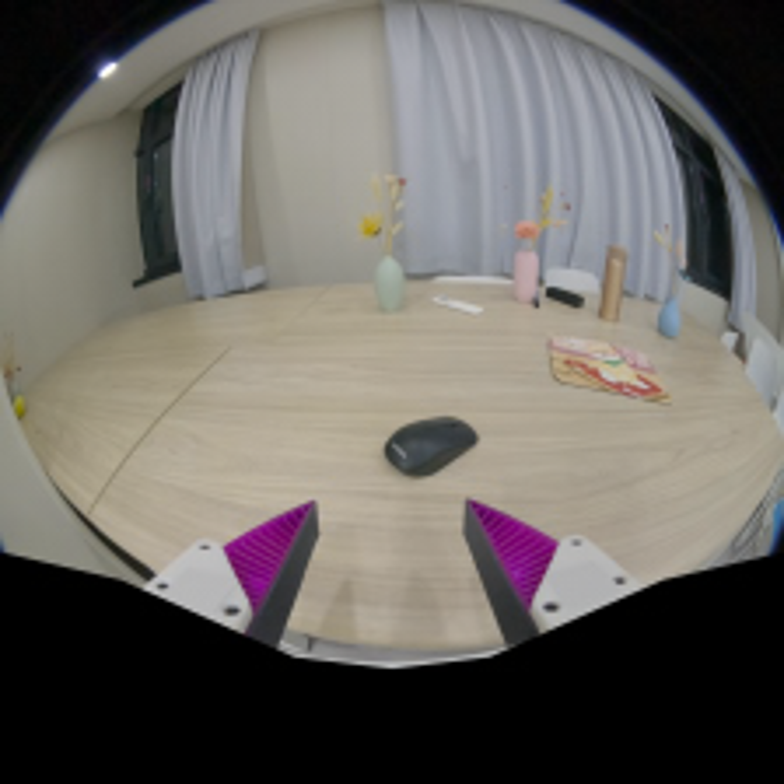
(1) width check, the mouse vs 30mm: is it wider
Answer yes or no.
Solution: yes
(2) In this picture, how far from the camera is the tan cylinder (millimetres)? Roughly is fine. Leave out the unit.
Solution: 574
